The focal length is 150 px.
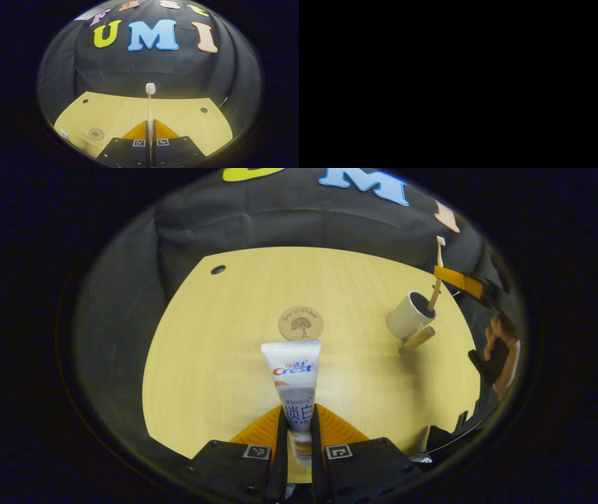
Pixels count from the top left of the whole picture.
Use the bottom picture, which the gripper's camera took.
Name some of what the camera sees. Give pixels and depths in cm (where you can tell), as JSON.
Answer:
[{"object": "toothbrush", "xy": [435, 294]}, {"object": "pale wooden desk", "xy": [223, 354], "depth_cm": 28.4}, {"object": "toothpaste", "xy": [293, 372], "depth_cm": 9.2}]

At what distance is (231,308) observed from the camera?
1.142 feet

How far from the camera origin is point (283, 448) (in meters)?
0.066

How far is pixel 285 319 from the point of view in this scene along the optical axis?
33.1 centimetres

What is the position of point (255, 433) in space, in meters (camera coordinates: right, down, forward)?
(-0.031, 0.077, 0.081)

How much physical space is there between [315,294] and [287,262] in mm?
212

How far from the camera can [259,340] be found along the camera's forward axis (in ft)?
0.995

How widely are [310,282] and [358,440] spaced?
0.417 m

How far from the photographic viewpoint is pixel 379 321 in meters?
0.337

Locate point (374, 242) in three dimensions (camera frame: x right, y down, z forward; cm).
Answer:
(39.8, -57.4, 55.5)

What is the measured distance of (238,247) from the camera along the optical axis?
67.9 centimetres

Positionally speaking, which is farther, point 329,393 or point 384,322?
point 384,322

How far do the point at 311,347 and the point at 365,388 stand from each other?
8.98 inches

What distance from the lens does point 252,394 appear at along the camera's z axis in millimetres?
246

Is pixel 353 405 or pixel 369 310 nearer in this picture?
pixel 353 405

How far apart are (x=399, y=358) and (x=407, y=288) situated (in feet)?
1.140

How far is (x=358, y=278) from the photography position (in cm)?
42.3

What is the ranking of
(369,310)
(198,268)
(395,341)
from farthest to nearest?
(198,268) > (369,310) > (395,341)
